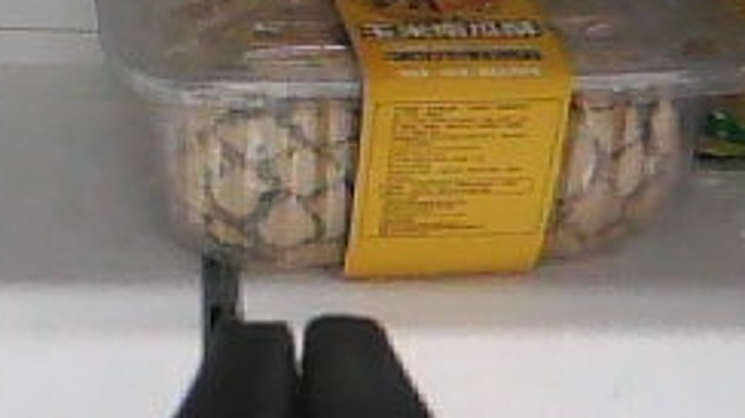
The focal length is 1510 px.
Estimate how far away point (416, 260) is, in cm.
55.1
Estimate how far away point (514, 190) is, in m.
0.54
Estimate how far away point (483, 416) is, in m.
0.49
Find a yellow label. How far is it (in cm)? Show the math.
Location: (468, 77)
Opposite edges: (365, 111), (571, 87)
Size in the image = √((571 − 365)² + (111 − 87)²) = 207 px
Physical size ≈ 7.3 cm
Distance = focal length × physical size / size in the image = 1510 × 7.3 / 207 = 53.3 cm
